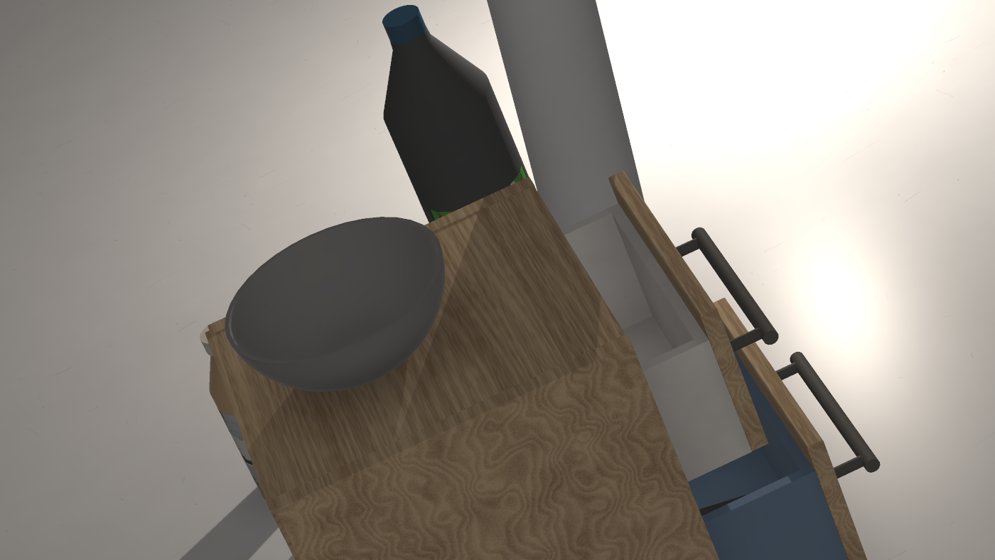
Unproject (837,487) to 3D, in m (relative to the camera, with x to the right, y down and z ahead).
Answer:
(0.229, 0.140, 1.987)

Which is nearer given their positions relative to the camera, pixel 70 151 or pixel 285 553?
pixel 285 553

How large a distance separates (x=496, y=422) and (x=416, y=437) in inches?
2.02

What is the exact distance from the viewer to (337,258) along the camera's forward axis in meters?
2.000

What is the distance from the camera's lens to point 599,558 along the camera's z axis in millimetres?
1938

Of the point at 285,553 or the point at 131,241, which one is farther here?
the point at 131,241

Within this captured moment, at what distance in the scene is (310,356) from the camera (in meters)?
1.972

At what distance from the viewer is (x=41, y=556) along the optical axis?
2.408m

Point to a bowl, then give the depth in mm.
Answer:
(340, 304), 1998 mm

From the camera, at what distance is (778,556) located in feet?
6.576

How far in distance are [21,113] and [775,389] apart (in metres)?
1.272

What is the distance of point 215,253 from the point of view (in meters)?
2.703

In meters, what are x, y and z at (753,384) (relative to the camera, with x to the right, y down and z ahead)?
(0.180, 0.074, 2.078)

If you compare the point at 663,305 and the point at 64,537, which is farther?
the point at 64,537

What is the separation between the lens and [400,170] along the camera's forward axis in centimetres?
270.8

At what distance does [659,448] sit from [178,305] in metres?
0.843

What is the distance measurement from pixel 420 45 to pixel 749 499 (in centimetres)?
49.0

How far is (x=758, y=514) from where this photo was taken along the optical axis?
1.983 metres
